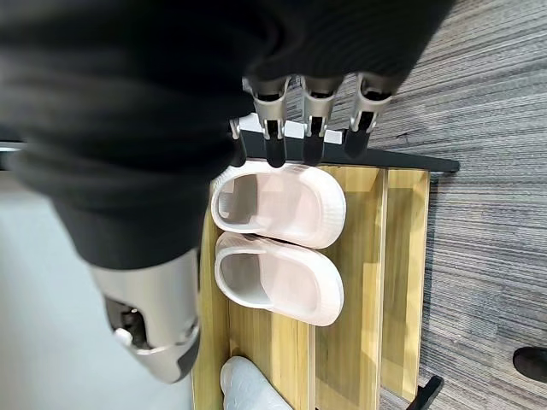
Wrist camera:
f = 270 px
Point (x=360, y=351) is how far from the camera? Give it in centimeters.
47.3
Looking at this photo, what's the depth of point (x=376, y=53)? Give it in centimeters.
6.2
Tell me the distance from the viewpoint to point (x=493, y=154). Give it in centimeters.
51.0
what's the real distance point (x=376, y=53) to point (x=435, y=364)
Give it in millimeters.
770
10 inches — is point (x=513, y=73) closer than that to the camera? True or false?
false
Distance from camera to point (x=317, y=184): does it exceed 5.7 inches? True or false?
true
